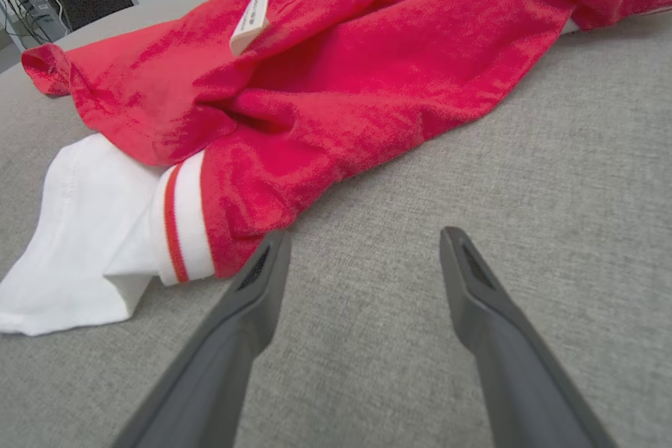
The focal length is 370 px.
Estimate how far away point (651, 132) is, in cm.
13.8
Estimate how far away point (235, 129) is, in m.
0.16
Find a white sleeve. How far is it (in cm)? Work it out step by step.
Position in the image: (98, 238)
Edge pixels: (48, 333), (132, 159)
Apparent size = √((132 - 48)² + (333 - 159)²) = 193 px
Physical size ≈ 8.2 cm
Distance = focal length · physical size / apparent size = 370 · 8.2 / 193 = 15.7 cm
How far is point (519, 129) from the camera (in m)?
0.15
